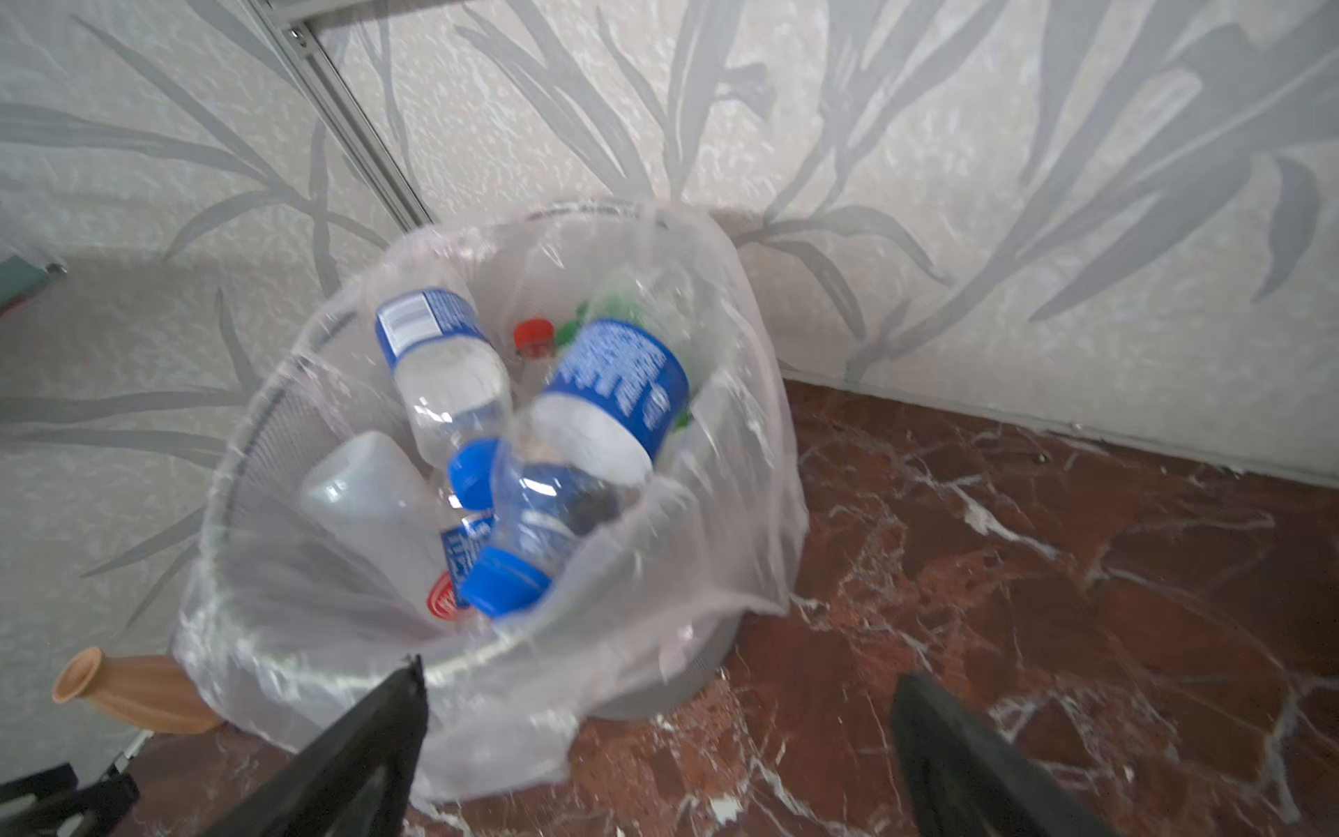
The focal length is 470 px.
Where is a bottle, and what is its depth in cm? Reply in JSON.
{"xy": [448, 370], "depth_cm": 23.0}
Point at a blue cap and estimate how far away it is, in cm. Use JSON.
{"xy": [504, 585], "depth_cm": 15.6}
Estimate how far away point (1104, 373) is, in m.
0.390
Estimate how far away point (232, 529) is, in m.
0.210
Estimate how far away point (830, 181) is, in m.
0.382
